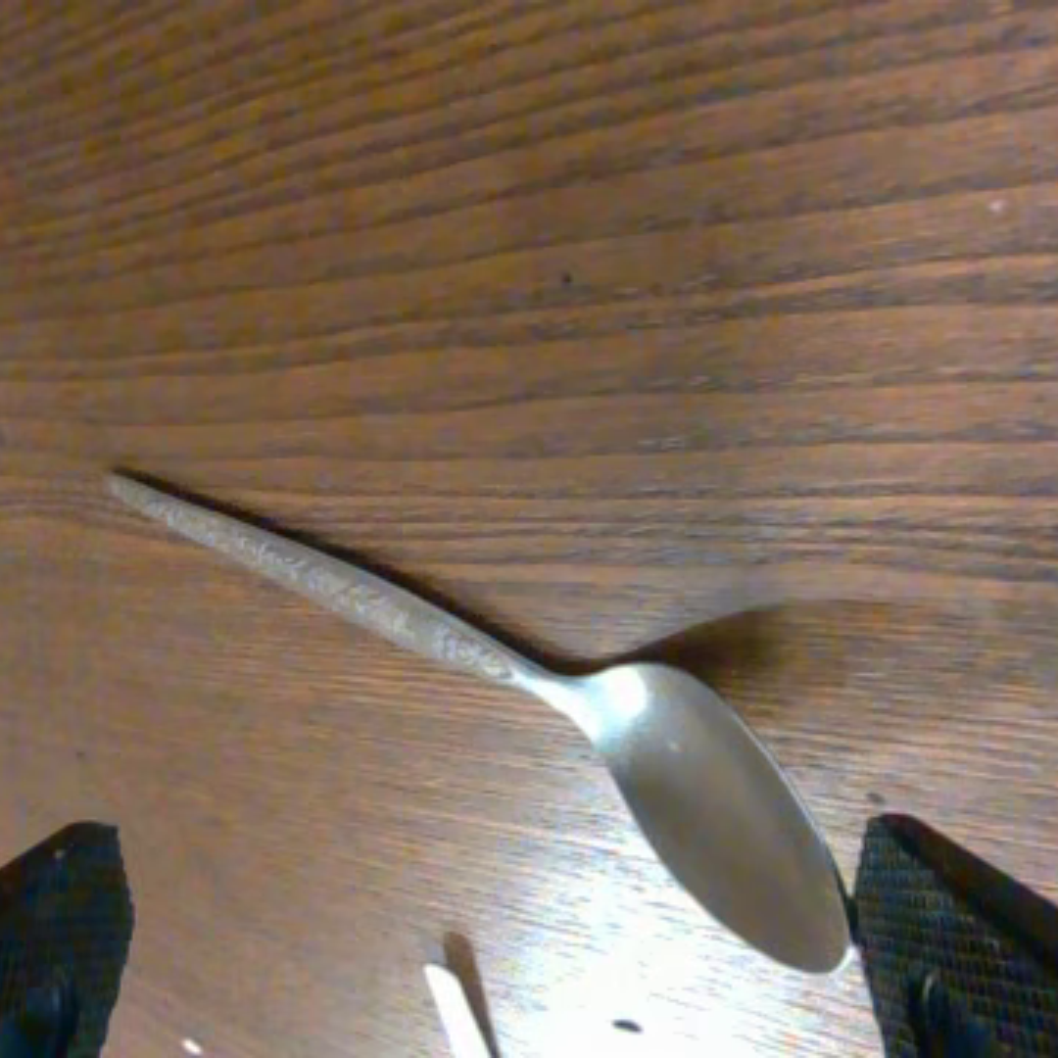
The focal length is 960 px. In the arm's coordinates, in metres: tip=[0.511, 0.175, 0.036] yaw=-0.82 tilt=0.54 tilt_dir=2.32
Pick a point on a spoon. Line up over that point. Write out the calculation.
Spoon: at (709, 794)
Going straight down, the gripper lands at: (641, 685)
Gap right in the picture ≈ 0.012 m
Gap up in the picture ≈ -0.009 m
Picture right, in the arm's axes = (cos(yaw), sin(yaw)) = (cos(-0.82), sin(-0.82)) = (0.682, -0.731)
Picture up, in the arm's axes = (-sin(yaw), cos(yaw)) = (0.731, 0.682)
Move = gap right * picture right + gap up * picture up = 0.012 * (0.682, -0.731) + (-0.009) * (0.731, 0.682) = (0.002, -0.015) m
Target = tip + move = (0.511, 0.175) + (0.002, -0.015) = (0.513, 0.160) m
Length of the move = sqrt(0.002^2 + (-0.015)^2) = 0.015 m
Lined up before the move (within 0.02 m)? 0.015 < 0.02, so yes
